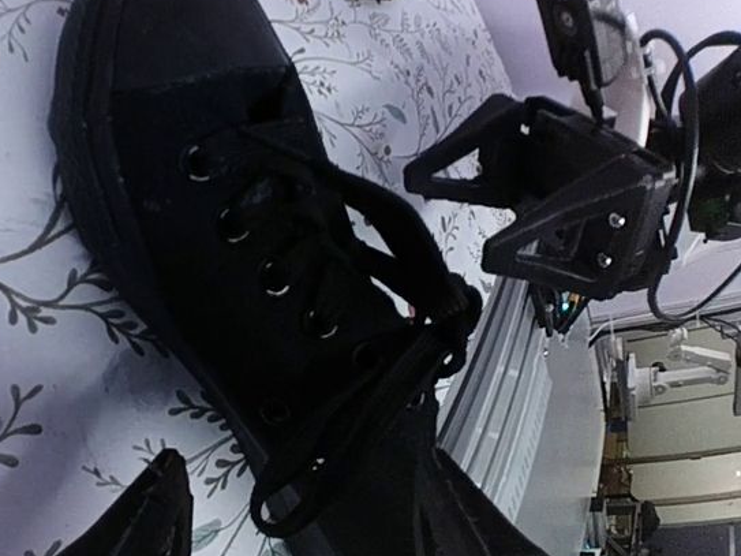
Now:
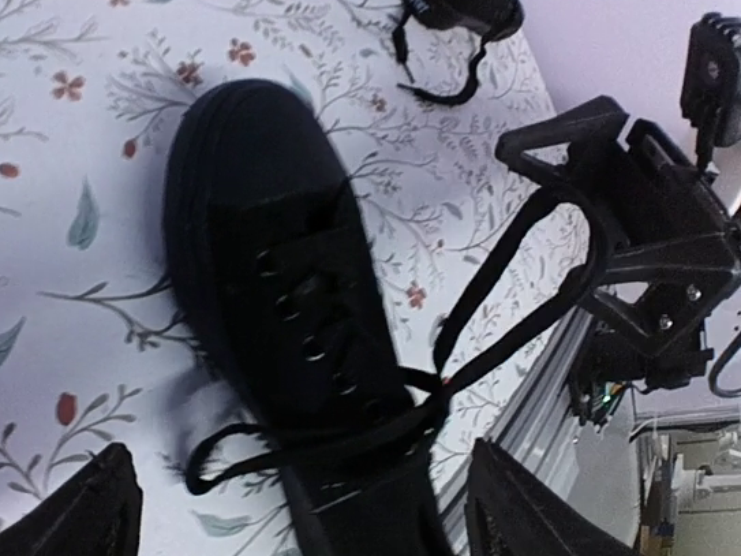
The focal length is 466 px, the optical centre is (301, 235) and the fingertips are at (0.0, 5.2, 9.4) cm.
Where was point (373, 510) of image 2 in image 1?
[377, 483]
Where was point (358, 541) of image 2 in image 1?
[360, 530]
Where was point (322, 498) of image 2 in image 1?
[313, 483]
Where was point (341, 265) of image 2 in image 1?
[298, 166]
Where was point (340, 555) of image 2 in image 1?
[341, 548]
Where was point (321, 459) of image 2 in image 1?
[307, 431]
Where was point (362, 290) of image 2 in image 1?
[326, 198]
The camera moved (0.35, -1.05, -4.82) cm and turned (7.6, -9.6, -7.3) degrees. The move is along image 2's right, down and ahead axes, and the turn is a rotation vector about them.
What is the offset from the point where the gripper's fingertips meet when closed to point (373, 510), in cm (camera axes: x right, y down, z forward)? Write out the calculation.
In image 1: (377, 483)
Lens distortion: too large to triangulate
Estimated depth ≈ 15.3 cm
Right of the camera ≈ 2.7 cm
Down from the camera ≈ 10.3 cm
Offset = (right, down, depth) - fingertips = (2.7, 10.3, 15.3) - (0.0, 5.2, 9.4) = (2.7, 5.1, 5.9) cm
Between the fingers? no
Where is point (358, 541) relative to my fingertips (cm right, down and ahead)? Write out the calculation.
In image 1: (360, 530)
Lens distortion: too large to triangulate
Estimated depth ≈ 15.4 cm
Right of the camera ≈ 2.2 cm
Down from the camera ≈ 11.9 cm
Offset = (right, down, depth) - fingertips = (2.2, 11.9, 15.4) - (0.0, 5.2, 9.4) = (2.2, 6.7, 6.0) cm
Between the fingers? no
